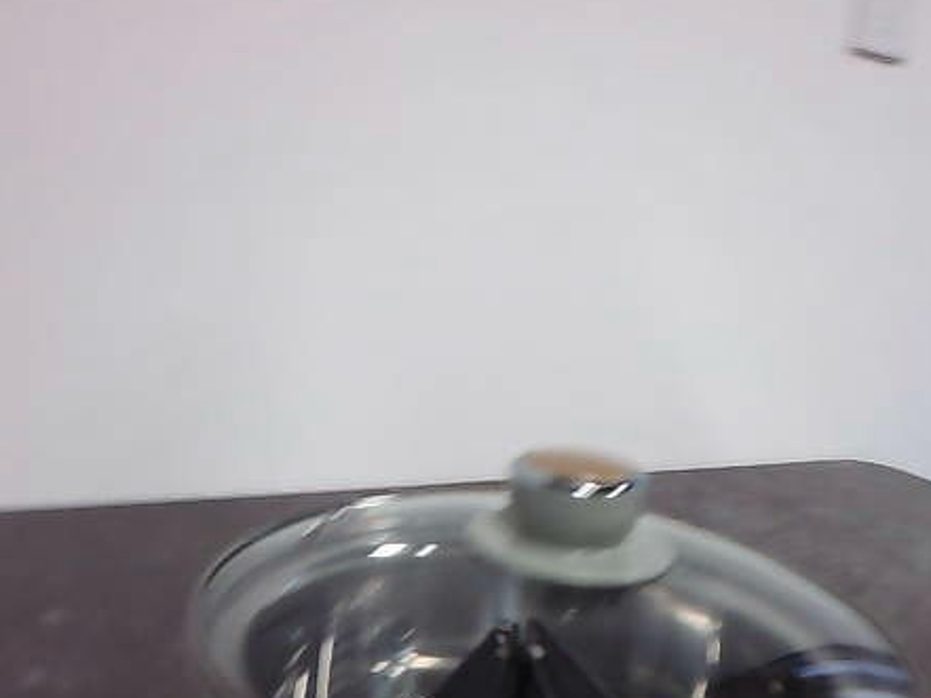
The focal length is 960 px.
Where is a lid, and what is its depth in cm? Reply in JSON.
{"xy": [330, 625], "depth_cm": 36.9}
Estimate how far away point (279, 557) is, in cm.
36.6
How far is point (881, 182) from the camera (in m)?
1.106
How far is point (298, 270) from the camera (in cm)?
80.1
